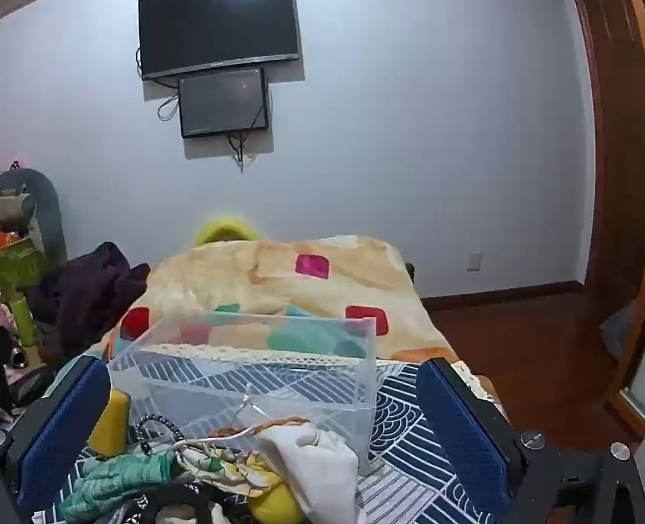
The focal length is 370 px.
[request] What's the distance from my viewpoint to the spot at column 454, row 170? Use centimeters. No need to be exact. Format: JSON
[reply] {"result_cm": 170}
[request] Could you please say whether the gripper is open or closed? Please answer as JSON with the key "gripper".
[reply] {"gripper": "open"}
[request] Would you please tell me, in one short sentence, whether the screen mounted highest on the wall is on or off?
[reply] The screen appears to be off.
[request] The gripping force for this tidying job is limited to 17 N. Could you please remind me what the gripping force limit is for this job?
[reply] 17 N
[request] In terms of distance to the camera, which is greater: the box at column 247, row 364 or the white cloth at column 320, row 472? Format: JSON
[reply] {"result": "box"}
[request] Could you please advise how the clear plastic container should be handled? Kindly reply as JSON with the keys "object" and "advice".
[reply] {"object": "clear plastic container", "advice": "Grip it gently by a side wall and keep it level, avoiding squeezing hard enough to crack or bend the plastic."}
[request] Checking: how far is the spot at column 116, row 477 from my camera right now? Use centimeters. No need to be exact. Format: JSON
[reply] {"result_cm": 21}
